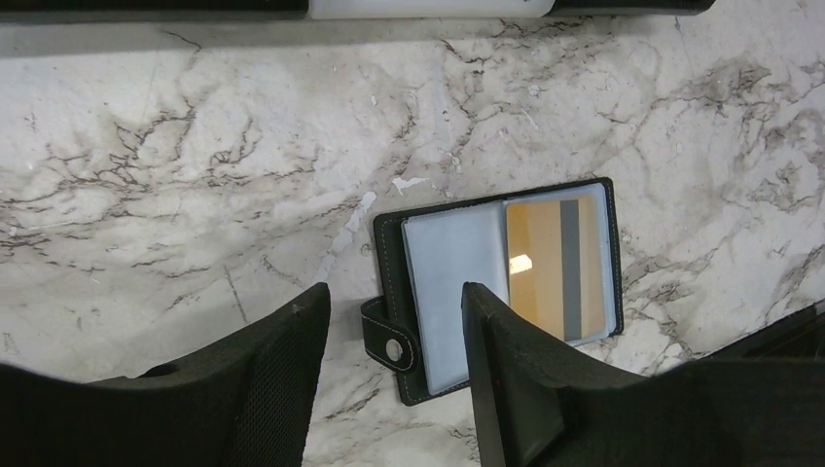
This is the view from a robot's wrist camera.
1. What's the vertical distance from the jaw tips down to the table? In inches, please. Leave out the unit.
2.7
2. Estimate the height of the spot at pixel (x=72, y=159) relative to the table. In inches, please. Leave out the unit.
0.0
